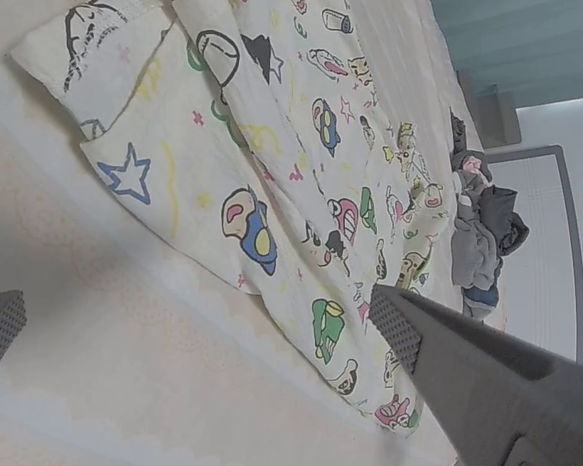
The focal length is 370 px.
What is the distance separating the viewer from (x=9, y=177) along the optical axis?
10.0 cm

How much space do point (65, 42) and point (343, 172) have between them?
0.268 m

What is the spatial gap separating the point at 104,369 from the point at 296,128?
0.199 m

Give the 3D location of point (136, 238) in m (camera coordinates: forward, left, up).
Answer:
(0.148, 0.064, -0.004)

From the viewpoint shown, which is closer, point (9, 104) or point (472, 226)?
point (9, 104)

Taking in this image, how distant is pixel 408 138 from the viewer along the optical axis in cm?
51.6

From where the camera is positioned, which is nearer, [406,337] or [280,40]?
[406,337]

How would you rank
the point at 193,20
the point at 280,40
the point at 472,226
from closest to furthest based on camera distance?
the point at 193,20
the point at 280,40
the point at 472,226

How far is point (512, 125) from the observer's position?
1.993 m

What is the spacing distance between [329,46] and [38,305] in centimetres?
32.5

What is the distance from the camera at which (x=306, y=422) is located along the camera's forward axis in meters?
0.291

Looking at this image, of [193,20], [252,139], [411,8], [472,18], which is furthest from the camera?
[472,18]

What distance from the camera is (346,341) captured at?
312 millimetres

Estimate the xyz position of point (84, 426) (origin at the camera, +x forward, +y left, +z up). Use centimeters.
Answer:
(13.2, 7.6, -8.4)

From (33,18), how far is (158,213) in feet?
0.314

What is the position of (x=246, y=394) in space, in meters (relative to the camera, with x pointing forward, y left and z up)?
(0.222, 0.023, -0.097)

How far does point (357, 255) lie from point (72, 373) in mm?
274

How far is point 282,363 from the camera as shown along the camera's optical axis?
0.828ft

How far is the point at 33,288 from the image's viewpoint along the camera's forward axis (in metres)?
0.111

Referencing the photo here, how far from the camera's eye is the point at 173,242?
0.160 meters

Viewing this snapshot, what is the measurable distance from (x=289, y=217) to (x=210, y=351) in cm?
8.6

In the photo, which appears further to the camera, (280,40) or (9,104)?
(280,40)

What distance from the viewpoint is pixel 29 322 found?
0.111m
